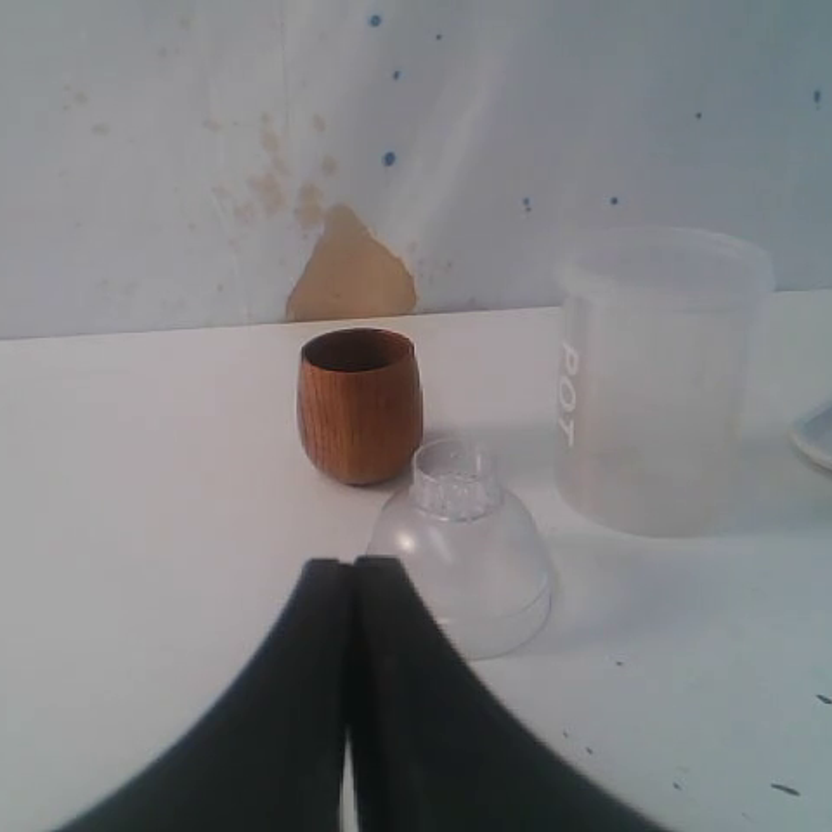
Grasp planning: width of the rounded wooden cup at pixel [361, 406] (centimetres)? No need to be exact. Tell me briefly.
The real width of the rounded wooden cup at pixel [361, 406] is roughly 7 centimetres.
